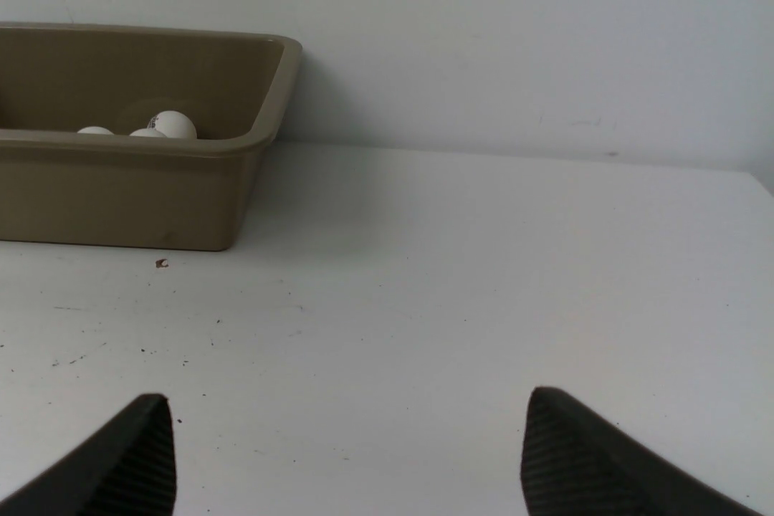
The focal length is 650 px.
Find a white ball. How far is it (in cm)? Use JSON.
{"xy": [170, 122], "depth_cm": 51.8}
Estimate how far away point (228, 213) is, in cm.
41.5
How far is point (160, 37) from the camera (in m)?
0.53
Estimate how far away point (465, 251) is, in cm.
45.3
